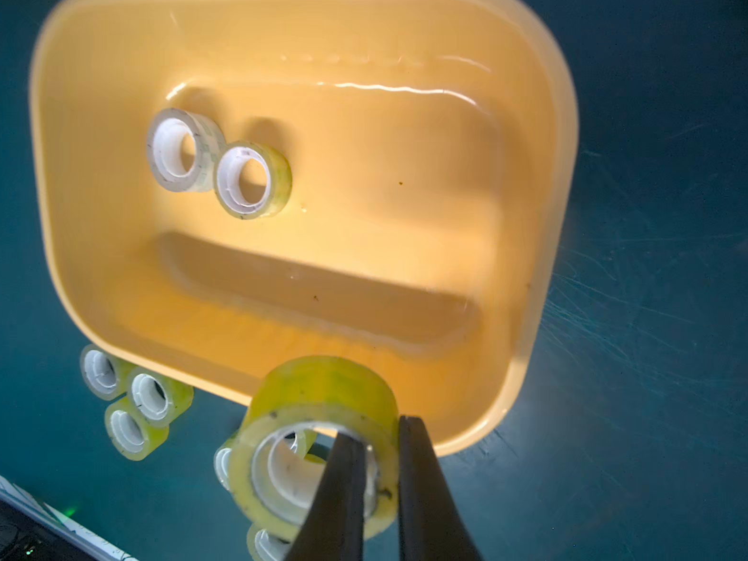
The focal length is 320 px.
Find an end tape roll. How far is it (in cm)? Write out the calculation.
Position in the image: (134, 435)
Endpoints: (105, 411), (155, 448)
Size in the image = √((155 - 105)² + (448 - 411)²) = 62 px
True size ≈ 5.0 cm
Depth = focal length × true size / size in the image = 320 × 5.0 / 62 = 25.8 cm
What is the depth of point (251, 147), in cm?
17.7
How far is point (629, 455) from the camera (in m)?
0.169
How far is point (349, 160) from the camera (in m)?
0.183
